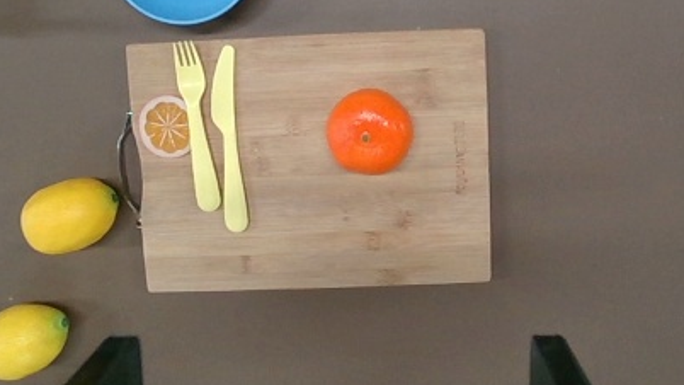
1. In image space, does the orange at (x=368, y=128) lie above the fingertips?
yep
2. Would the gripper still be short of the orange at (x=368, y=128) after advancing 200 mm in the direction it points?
yep
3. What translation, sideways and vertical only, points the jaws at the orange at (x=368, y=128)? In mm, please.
right 0 and up 5
